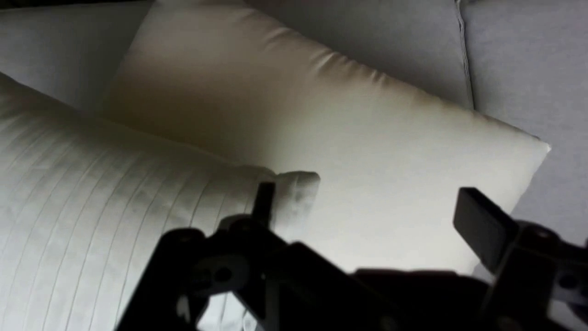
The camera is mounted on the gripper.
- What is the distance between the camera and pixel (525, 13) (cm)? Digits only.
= 44.8
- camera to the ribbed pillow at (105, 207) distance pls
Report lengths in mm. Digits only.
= 179
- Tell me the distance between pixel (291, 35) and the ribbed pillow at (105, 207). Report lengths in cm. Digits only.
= 21.6
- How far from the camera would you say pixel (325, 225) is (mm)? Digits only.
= 296
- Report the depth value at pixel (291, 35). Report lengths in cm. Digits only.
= 31.0
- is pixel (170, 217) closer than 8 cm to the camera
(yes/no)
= No
